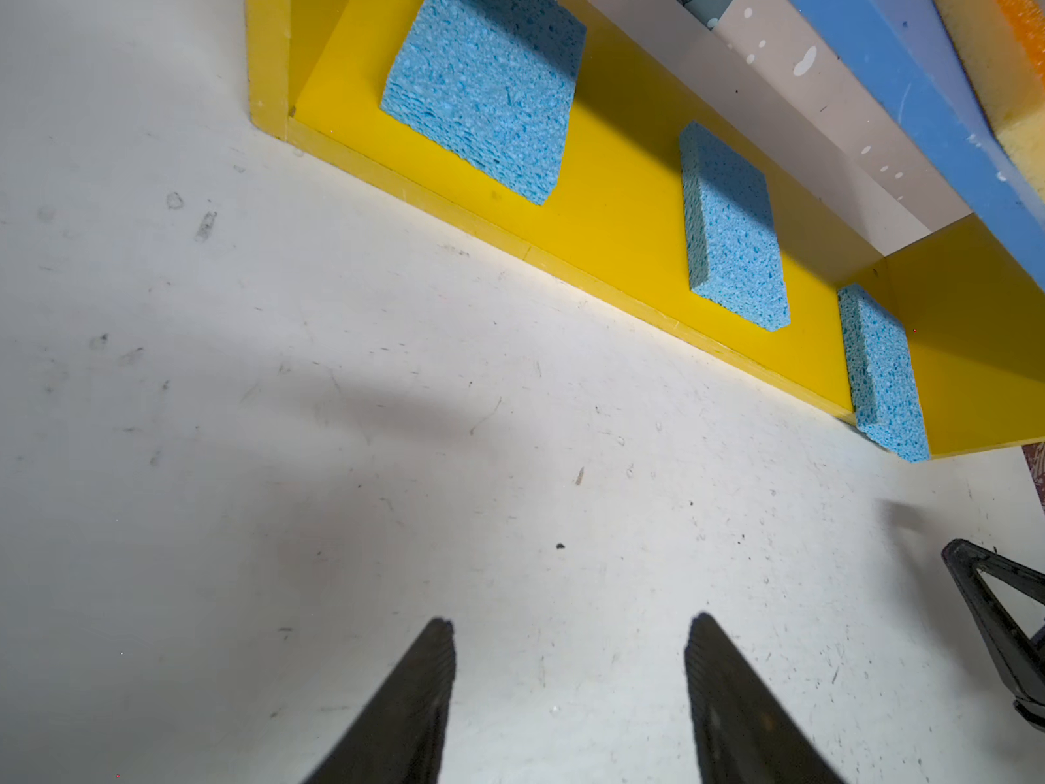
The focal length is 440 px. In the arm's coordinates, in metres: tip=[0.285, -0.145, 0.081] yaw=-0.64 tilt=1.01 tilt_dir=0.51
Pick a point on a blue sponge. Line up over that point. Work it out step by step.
Blue sponge: pixel (482, 77)
Spot straight below the gripper: (455, 616)
Offset right in the picture ≈ -0.022 m (measured parallel to the ground, though from here the point appears right of the landing spot)
Offset up in the picture ≈ 0.200 m
Picture right, in the arm's axes = (cos(yaw), sin(yaw)) = (cos(-0.64), sin(-0.64)) = (0.802, -0.597)
Picture up, in the arm's axes = (-sin(yaw), cos(yaw)) = (0.597, 0.802)
Move = offset right * picture right + offset up * picture up = -0.022 * (0.802, -0.597) + 0.200 * (0.597, 0.802) = (0.102, 0.174) m
Goal = tip + move = (0.285, -0.145) + (0.102, 0.174) = (0.387, 0.029) m
Distance to move = sqrt(0.102^2 + 0.174^2) = 0.202 m
Lined up before the move (within 0.02 m)? 0.202 >= 0.02, so no
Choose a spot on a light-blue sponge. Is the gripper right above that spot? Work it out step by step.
Light-blue sponge: pixel (878, 355)
Spot straight below the gripper: (455, 616)
Offset right in the picture ≈ 0.306 m
Offset up in the picture ≈ 0.162 m
Picture right, in the arm's axes = (cos(yaw), sin(yaw)) = (cos(-0.64), sin(-0.64)) = (0.802, -0.597)
Picture up, in the arm's axes = (-sin(yaw), cos(yaw)) = (0.597, 0.802)
Move = offset right * picture right + offset up * picture up = 0.306 * (0.802, -0.597) + 0.162 * (0.597, 0.802) = (0.342, -0.053) m
Goal = tip + move = (0.285, -0.145) + (0.342, -0.053) = (0.627, -0.198) m
Distance to move = sqrt(0.342^2 + (-0.053)^2) = 0.346 m
Lined up (within 0.02 m)? 0.346 >= 0.02, so no
